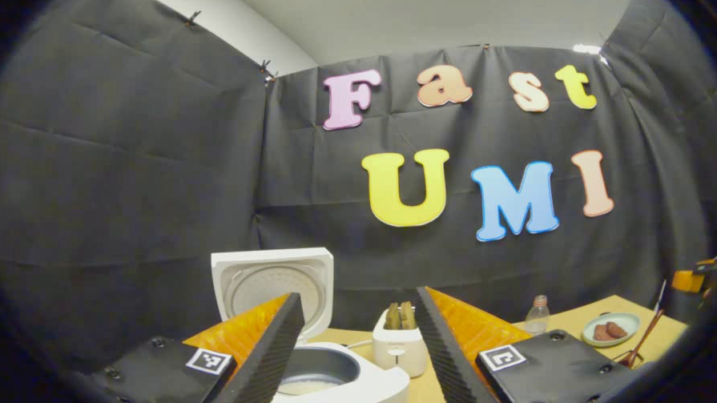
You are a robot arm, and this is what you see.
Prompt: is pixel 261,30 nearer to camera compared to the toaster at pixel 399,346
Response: no

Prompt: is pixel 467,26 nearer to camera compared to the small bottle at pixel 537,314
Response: no

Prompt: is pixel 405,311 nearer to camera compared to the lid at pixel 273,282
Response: no

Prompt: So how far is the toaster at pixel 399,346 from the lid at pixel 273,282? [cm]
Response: around 34.6cm

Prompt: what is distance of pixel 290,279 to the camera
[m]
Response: around 0.491m

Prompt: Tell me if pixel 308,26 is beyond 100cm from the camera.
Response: yes

